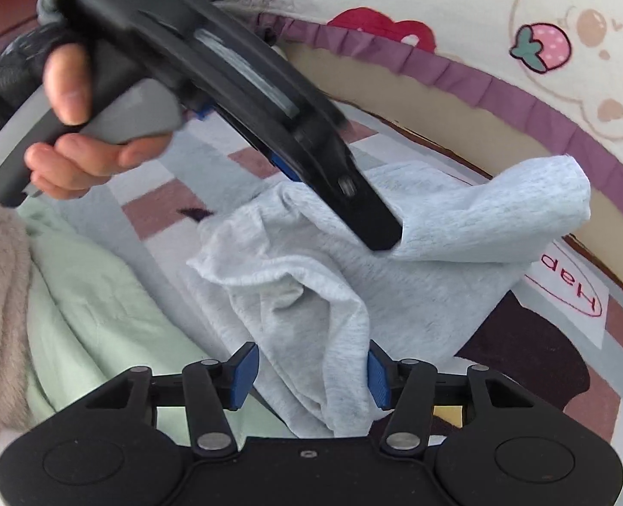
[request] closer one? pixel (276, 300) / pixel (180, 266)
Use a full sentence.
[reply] For pixel (276, 300) versus pixel (180, 266), closer to the camera is pixel (276, 300).
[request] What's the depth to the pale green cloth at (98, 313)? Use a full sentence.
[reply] The range from the camera to the pale green cloth at (98, 313) is 6.6 inches.
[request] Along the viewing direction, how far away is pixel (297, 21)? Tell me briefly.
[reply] Pixel (297, 21) is at a depth of 18.1 inches.
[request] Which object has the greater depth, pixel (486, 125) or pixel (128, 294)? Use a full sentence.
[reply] In terms of distance to the camera, between pixel (486, 125) and pixel (128, 294) the larger belongs to pixel (486, 125).
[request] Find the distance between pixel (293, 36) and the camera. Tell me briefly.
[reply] Pixel (293, 36) sits 19.1 inches from the camera.
